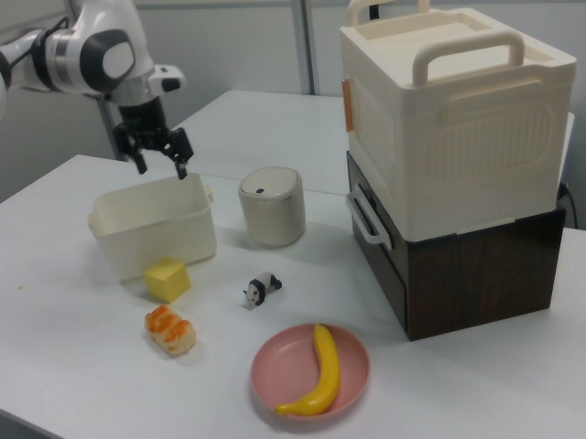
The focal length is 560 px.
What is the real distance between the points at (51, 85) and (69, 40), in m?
0.081
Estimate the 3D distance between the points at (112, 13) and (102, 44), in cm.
6.7
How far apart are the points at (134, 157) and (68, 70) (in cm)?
27.1
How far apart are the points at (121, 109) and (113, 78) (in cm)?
13.3
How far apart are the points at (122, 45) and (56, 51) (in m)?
0.095
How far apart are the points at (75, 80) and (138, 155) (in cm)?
26.8
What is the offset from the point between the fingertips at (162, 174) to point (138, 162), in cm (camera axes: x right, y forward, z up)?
-4.5, -0.5, 2.3
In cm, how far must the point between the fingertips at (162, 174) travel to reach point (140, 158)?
5.3
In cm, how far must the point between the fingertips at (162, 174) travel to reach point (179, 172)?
5.3
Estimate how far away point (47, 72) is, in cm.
83.9
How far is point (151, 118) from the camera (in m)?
0.982
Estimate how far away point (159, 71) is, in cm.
96.4
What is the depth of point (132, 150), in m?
1.054
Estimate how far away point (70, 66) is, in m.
0.817
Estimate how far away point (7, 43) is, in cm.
84.4
